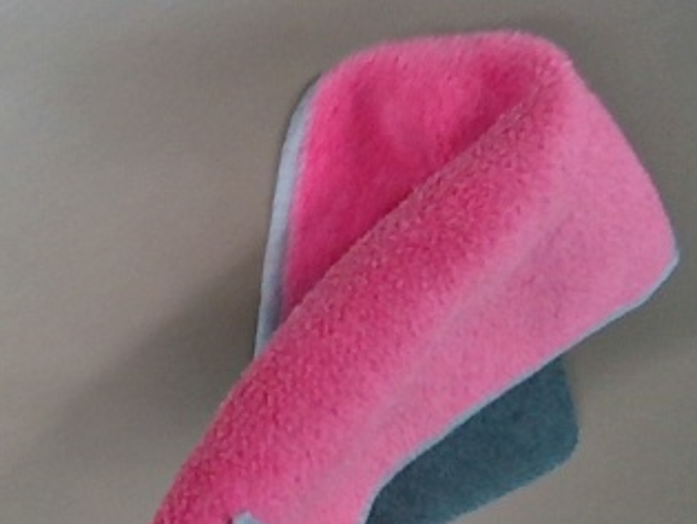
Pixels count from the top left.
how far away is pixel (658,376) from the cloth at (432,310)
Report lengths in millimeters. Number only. 138
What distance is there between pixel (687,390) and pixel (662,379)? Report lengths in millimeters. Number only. 11
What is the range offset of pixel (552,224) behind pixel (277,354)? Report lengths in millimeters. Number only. 50
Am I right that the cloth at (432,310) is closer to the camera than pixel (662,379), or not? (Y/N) Y.
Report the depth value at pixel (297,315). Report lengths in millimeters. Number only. 185
